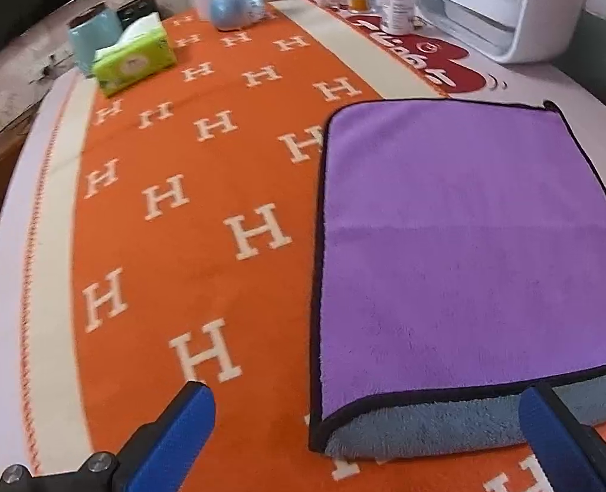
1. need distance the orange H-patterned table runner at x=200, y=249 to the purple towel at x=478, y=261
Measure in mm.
221 millimeters.
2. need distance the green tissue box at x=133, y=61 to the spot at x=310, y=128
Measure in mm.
364 millimeters.
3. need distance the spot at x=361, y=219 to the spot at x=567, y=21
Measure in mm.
461 millimeters.
